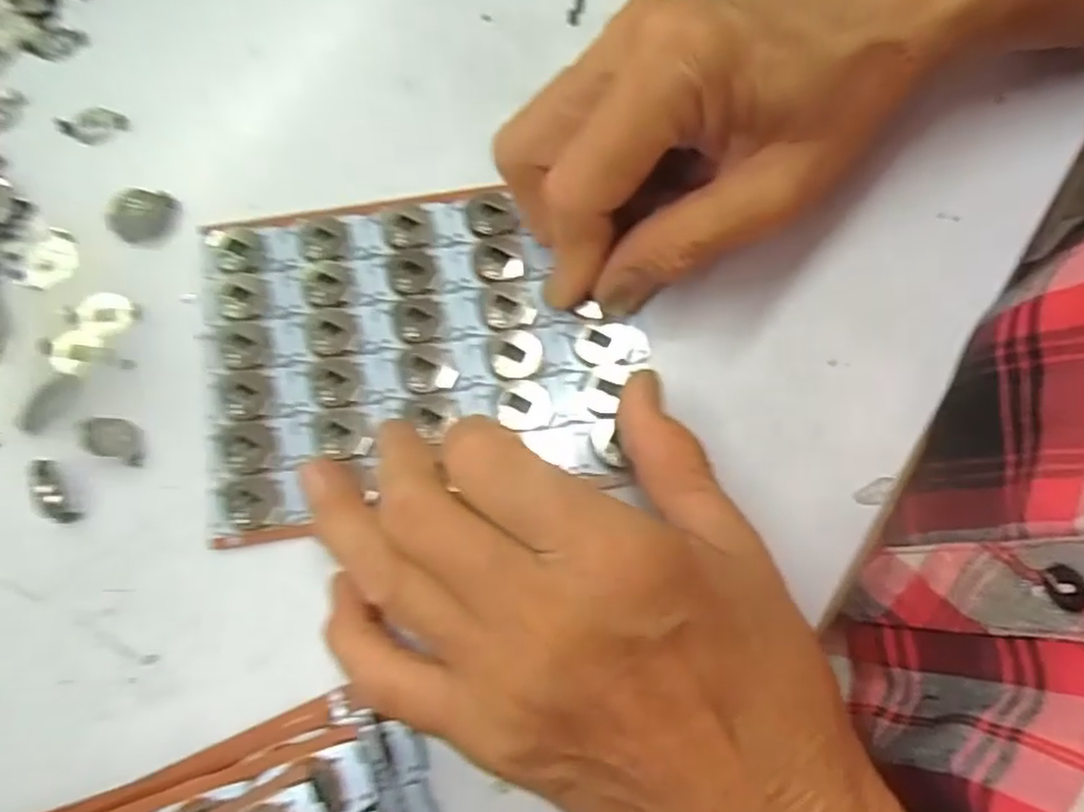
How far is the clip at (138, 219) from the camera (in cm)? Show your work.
Edge pixels: (105, 214), (179, 214)
Actual span ≈ 2.7 cm
Span in the image = 179 − 105 = 74 px
Focal length ≈ 740 px
Distance from the camera = focal length × actual span ÷ span in the image = 740 × 2.7 ÷ 74 = 27.0 cm
